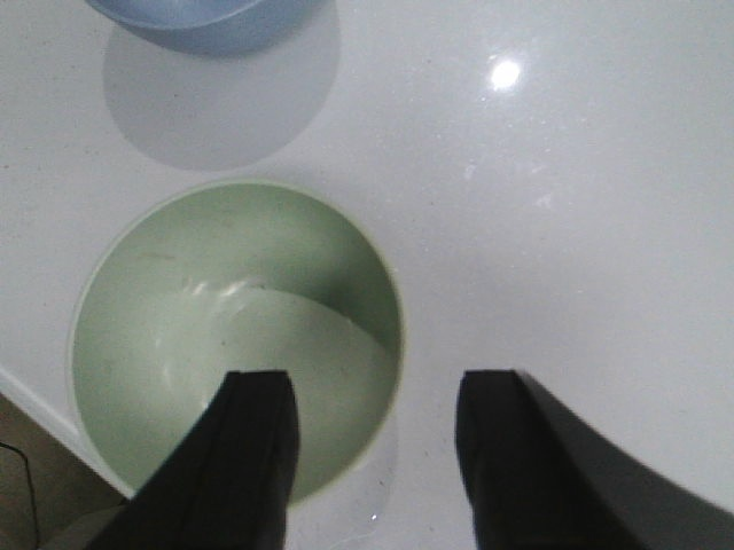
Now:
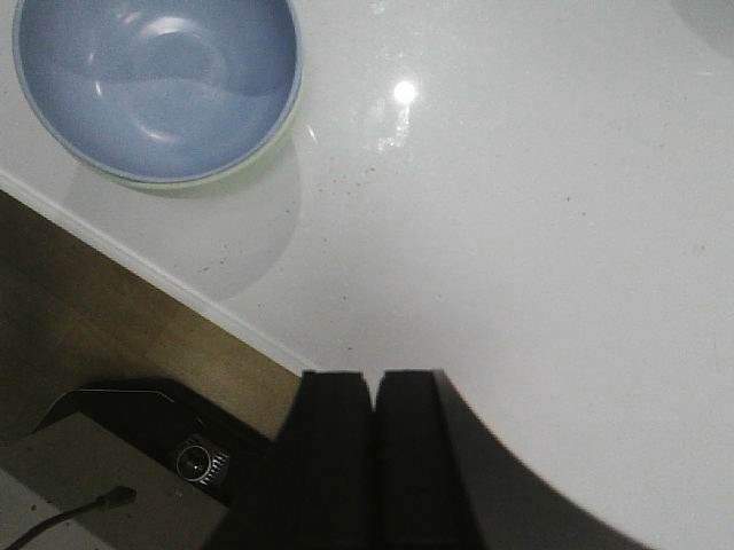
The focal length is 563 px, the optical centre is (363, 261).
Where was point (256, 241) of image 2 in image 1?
[343, 530]
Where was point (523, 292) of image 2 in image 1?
out of view
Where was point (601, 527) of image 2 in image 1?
on the gripper
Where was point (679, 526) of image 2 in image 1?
out of view
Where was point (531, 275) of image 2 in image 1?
out of view
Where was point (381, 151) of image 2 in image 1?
hidden
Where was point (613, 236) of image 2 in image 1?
out of view
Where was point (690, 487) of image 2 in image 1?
out of view
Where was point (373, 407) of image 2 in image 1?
on the gripper
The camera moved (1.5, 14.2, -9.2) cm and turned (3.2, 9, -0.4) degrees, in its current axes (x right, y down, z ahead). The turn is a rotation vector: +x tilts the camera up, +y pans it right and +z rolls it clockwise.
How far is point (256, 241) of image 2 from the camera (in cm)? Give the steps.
In image 1: (343, 530)
Lens distortion: small
Without the rotation = (343, 530) rotated by (-3.2, -9, 0.4) degrees = (249, 575)
Disparity in y = 575 − 241 = 334 px
Pixels from centre = 575 − 261 = 314 px
Depth = (focal length × move down − pixels from centre × move ahead) / disparity = (563 × 14.2 − 314 × (-9.2)) / 334 = (7994.6 − (-2888.8)) / 334 = 10883.4 / 334 = 32.6 cm
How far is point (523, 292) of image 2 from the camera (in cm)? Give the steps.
In image 1: out of view, so can't triangulate
Estimated depth ≈ 32.2 cm
